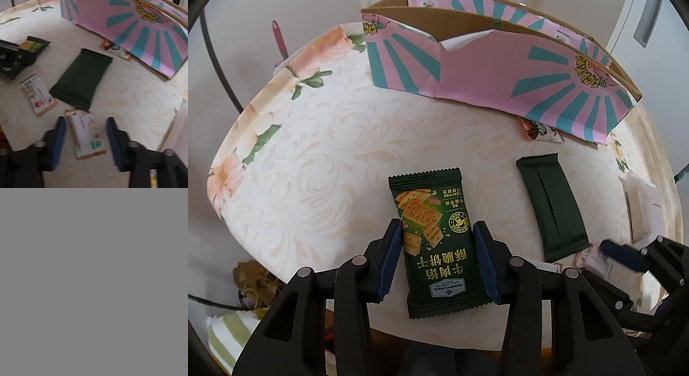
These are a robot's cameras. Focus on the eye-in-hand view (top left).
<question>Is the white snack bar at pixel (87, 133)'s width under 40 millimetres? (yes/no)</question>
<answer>yes</answer>
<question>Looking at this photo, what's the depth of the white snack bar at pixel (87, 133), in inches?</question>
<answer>4.6 inches</answer>
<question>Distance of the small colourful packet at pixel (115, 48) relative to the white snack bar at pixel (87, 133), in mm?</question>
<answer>148 millimetres</answer>
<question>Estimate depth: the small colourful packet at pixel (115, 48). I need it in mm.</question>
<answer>199 millimetres</answer>
